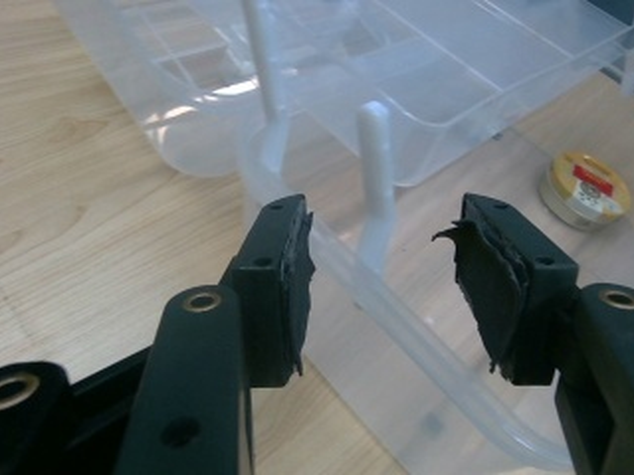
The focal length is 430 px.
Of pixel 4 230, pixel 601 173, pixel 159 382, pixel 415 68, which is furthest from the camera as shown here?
pixel 601 173

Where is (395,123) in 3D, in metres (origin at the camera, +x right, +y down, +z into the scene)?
(0.024, -0.035, 0.132)

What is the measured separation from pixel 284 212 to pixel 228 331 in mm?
41

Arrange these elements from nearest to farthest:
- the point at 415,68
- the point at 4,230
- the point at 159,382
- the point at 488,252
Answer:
the point at 159,382
the point at 488,252
the point at 415,68
the point at 4,230

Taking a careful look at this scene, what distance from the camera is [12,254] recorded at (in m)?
0.243

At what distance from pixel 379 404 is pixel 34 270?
0.197m

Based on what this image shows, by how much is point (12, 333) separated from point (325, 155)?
0.721ft

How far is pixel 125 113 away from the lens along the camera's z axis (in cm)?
31.9

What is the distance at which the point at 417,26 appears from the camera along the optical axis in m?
0.229

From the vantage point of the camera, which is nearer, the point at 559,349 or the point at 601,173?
the point at 559,349

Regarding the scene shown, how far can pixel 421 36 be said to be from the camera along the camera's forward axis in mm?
223

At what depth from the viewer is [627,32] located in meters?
0.232

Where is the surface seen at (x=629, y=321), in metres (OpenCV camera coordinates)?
(0.050, 0.013, 0.064)

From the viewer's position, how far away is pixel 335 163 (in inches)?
12.93

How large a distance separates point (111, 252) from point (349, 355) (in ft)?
0.482

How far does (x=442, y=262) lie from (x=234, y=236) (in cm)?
13.9

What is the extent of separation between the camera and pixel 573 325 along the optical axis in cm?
7.3

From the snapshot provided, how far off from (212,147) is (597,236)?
0.309m

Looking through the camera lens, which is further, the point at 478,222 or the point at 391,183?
the point at 391,183

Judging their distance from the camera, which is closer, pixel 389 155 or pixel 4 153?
pixel 389 155

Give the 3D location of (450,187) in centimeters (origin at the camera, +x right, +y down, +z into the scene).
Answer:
(10.7, -4.0, 33.6)

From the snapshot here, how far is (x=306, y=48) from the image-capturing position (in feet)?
0.515

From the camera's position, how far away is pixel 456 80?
0.669 ft
